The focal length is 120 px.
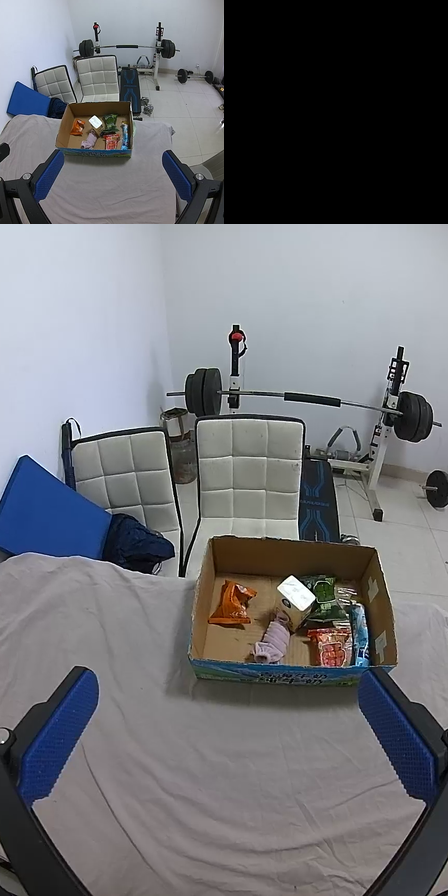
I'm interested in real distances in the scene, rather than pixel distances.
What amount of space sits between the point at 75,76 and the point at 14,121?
156.8cm

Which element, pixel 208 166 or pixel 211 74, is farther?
pixel 211 74

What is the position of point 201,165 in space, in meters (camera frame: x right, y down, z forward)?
(0.664, 0.390, 0.636)

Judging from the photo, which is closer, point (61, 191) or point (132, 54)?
point (61, 191)

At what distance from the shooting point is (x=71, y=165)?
0.492m

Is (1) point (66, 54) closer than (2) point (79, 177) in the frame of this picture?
No

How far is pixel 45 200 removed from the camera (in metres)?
0.370

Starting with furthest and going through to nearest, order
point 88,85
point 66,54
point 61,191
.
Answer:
1. point 66,54
2. point 88,85
3. point 61,191

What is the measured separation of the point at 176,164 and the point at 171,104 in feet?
5.705

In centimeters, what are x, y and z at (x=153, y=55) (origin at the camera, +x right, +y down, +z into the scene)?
(73.0, -99.5, 187.1)

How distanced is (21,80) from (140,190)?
119.2 cm

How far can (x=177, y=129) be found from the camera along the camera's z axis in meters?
1.330

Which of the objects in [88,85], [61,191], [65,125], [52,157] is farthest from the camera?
[88,85]

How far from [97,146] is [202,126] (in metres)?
1.532

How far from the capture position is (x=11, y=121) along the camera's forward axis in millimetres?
675

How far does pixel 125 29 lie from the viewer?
1.635m

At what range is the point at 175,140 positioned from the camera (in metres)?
1.238

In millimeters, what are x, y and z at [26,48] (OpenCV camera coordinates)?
(-814, -611, 812)

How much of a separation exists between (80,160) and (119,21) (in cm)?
199.4

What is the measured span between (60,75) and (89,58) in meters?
0.313

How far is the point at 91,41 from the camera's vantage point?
1599 mm

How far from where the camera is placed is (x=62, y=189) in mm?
413

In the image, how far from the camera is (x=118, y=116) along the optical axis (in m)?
0.643
